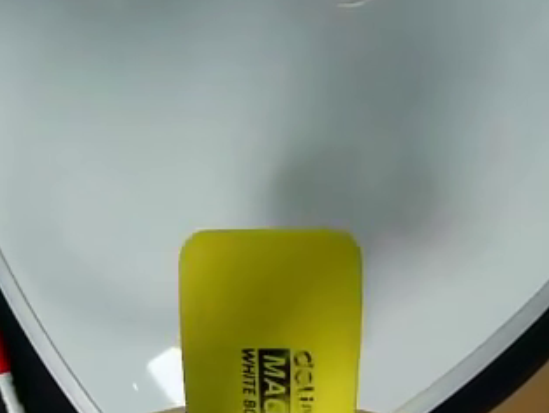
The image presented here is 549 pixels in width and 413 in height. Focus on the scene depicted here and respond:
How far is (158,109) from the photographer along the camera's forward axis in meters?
0.223

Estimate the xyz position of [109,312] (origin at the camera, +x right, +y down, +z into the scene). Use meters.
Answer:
(-0.106, 0.065, 0.212)

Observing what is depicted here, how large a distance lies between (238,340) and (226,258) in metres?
0.020

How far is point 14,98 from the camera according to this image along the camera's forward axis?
0.225 meters

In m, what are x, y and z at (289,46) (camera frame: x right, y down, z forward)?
(0.010, -0.105, 0.226)

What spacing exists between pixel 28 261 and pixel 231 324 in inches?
8.17

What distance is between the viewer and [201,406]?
0.080 meters

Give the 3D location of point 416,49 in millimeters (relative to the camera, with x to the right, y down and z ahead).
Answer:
(97, -111, 226)

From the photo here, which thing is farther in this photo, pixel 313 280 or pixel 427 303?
pixel 427 303

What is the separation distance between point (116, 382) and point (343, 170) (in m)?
0.200

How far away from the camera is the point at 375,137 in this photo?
8.68 inches

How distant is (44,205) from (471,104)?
0.299 m

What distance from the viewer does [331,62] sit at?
0.225m

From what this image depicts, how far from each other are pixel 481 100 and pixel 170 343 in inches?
10.42

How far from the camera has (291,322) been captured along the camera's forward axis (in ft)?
0.279

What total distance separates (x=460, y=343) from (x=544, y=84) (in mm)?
212

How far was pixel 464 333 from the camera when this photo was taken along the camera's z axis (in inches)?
8.30

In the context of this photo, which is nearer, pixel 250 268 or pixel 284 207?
pixel 250 268

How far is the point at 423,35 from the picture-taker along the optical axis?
0.743ft

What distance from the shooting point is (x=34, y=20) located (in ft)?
0.759

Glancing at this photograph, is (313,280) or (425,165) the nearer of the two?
(313,280)
